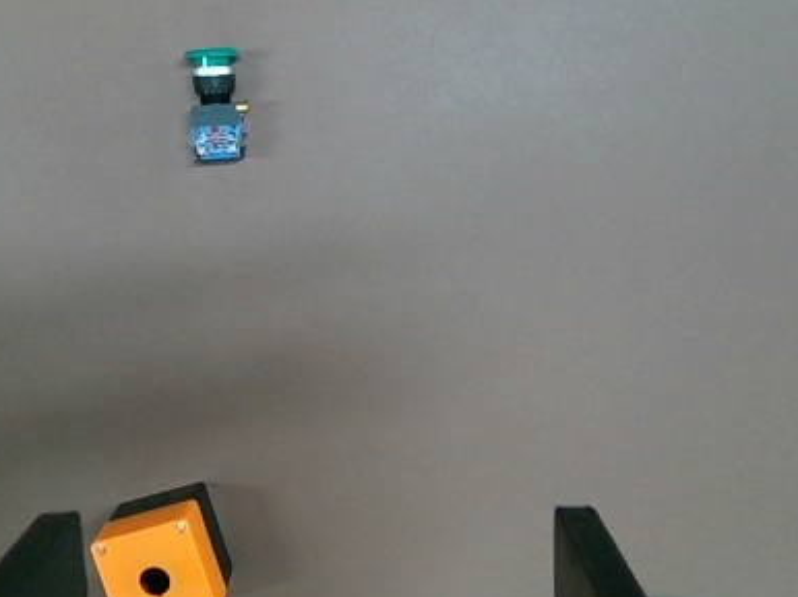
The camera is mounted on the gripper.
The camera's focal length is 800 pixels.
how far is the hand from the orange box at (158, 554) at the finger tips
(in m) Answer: About 0.447 m
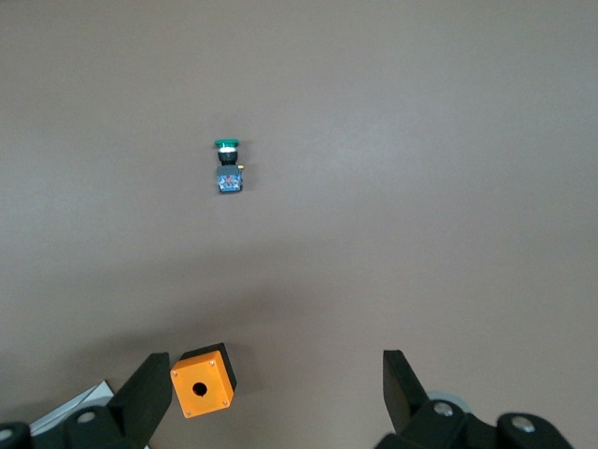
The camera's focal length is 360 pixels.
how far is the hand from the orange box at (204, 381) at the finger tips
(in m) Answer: About 0.429 m
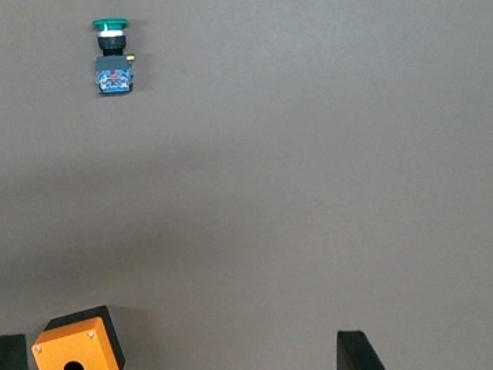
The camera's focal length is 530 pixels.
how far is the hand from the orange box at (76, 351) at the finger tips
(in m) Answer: About 0.442 m
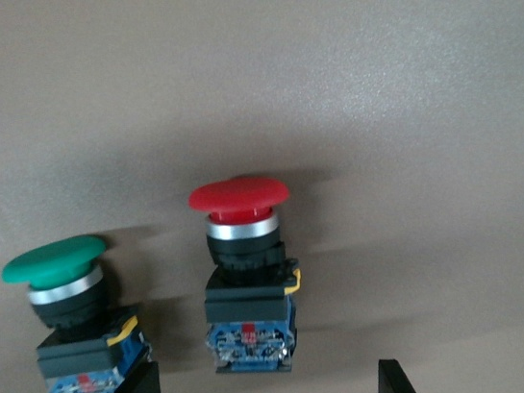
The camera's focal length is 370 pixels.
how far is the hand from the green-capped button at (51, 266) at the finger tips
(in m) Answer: About 0.098 m
